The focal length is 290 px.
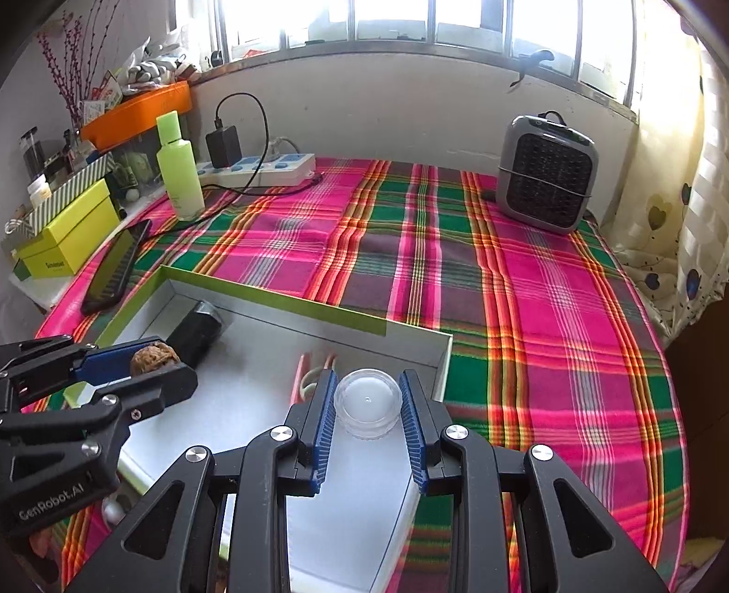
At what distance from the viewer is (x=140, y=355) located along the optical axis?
4.19 inches

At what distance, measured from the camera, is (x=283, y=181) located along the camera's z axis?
0.369 meters

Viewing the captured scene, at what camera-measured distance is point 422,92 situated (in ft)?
1.329

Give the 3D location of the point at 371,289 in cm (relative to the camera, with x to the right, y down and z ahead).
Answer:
(0.6, -0.6, 22.6)

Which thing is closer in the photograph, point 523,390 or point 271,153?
point 523,390

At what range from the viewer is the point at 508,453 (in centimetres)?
6.8

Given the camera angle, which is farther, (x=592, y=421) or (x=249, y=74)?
(x=249, y=74)

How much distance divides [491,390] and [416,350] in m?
0.058

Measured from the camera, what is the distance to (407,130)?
0.463 meters

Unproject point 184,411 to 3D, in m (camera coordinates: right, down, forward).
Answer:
(-0.119, 0.075, 0.150)

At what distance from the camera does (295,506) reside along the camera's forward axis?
0.381ft

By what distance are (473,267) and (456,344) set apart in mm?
88

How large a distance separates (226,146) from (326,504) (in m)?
0.473

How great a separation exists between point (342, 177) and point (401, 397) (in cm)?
35.5

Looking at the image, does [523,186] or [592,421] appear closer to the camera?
[592,421]

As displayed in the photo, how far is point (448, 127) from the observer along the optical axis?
441 mm

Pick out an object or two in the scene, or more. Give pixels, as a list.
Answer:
- clear round container (366, 403)

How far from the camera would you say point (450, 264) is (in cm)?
24.3
